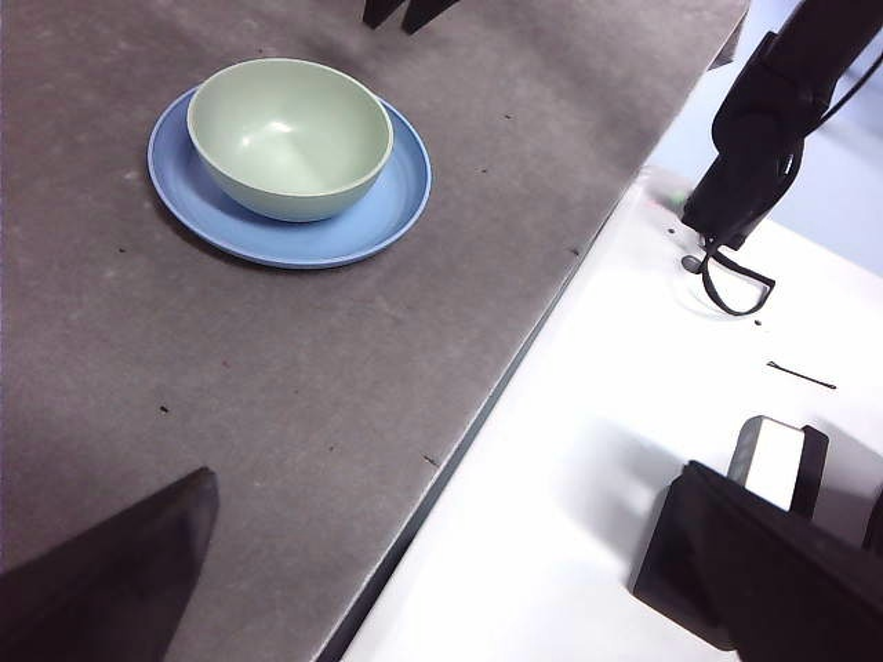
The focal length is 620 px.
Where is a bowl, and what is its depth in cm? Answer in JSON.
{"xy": [290, 134], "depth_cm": 48.7}
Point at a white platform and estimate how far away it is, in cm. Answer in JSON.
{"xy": [639, 382], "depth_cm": 45.0}
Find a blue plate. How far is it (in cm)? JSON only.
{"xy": [348, 237], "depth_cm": 45.8}
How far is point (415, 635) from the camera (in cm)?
32.8
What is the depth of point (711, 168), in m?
0.516
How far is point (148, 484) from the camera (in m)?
0.341
